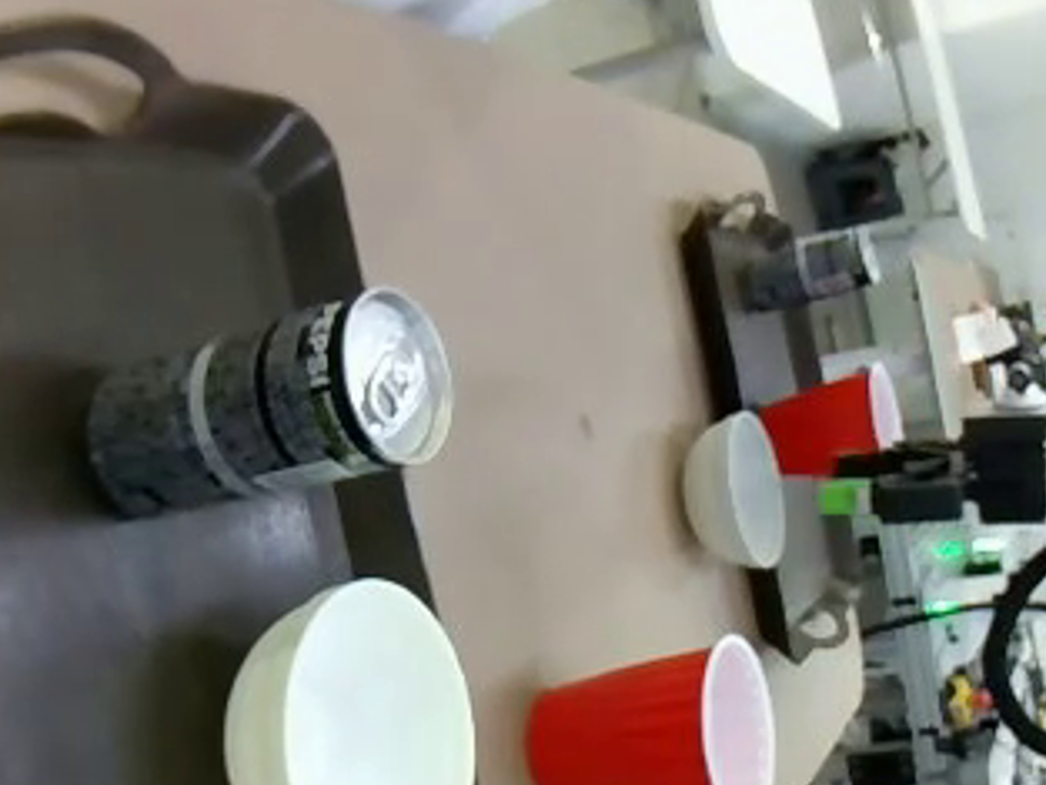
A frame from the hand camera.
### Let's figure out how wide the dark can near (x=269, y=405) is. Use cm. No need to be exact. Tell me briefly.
Best guess: 5cm.

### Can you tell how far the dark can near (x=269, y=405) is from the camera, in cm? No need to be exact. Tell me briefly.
Estimated at 33cm.

